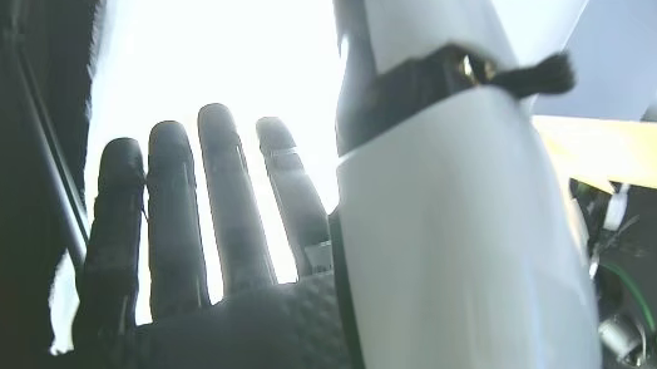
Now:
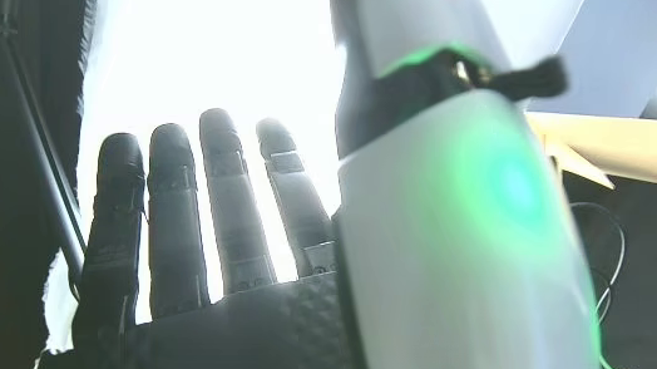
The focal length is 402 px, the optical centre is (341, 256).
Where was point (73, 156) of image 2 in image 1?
[80, 158]
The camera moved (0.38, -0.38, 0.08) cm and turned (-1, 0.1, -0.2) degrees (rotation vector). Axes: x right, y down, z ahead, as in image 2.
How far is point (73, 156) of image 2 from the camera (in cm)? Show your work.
In image 1: (80, 158)
Lens distortion: too large to triangulate
Depth: about 30.2 cm
